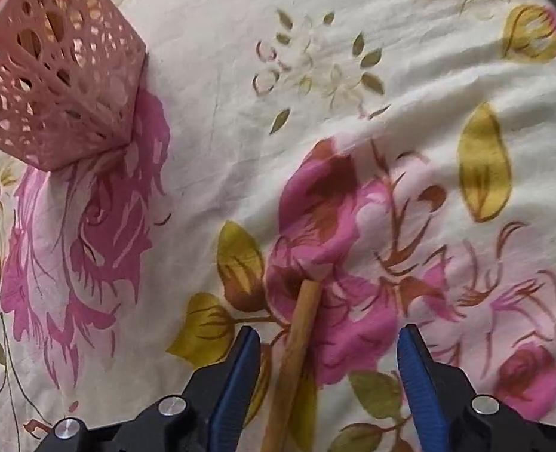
By my estimate, the spot at pixel 382,109 is 139 mm from the camera.
The distance from the camera to the spot at pixel 513,4 is 137 mm.
The photo places the spot at pixel 290,289 at a depth of 135 mm.
The camera is separated from the spot at pixel 326,200 by 140 mm.
Of the two, the spot at pixel 358,264 and the spot at pixel 286,89, the farther is the spot at pixel 286,89.
